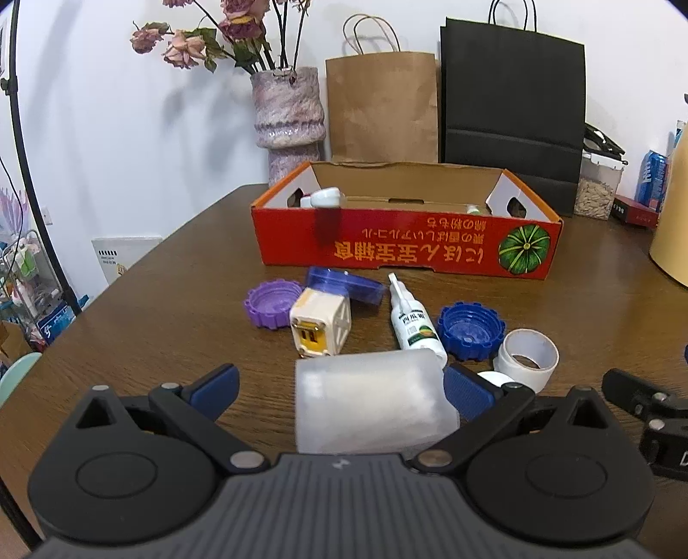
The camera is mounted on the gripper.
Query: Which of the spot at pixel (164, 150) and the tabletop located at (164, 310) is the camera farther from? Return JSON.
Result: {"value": "spot at pixel (164, 150)"}
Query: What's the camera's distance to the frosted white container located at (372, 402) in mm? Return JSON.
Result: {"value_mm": 152}
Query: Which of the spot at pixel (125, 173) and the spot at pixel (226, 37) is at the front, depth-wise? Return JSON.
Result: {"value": "spot at pixel (226, 37)"}
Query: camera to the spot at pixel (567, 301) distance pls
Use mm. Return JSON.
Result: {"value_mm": 271}
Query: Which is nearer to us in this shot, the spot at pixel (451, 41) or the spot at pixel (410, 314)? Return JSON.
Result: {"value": "spot at pixel (410, 314)"}
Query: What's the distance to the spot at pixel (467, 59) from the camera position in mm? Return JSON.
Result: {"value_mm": 382}
